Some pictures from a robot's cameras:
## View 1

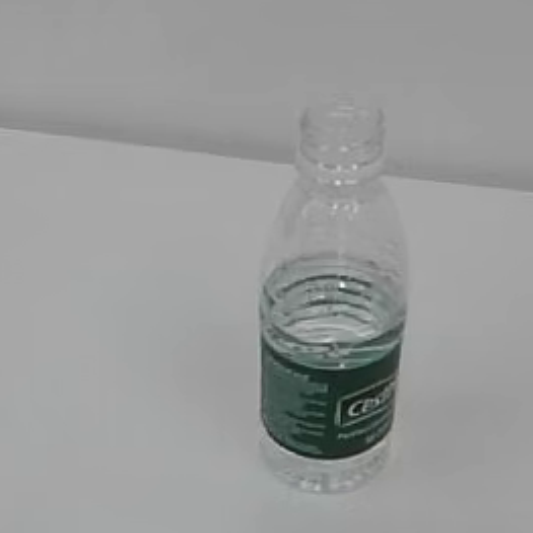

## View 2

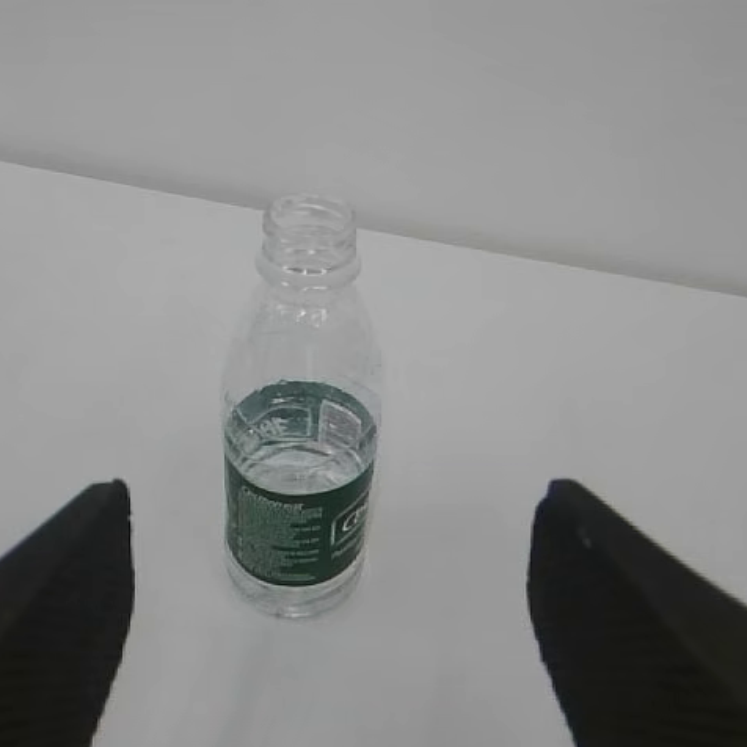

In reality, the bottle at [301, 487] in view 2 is 2.3 inches wide.
